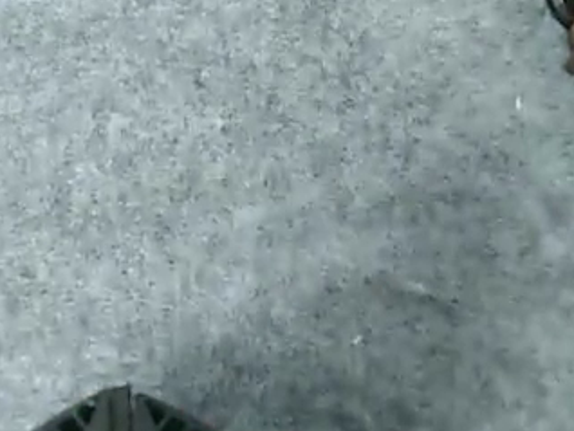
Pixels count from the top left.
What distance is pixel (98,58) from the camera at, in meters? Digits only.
0.205
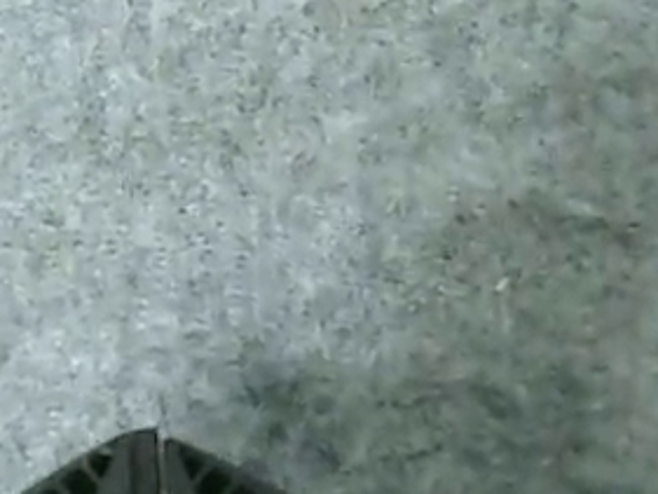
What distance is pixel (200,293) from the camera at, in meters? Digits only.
0.171
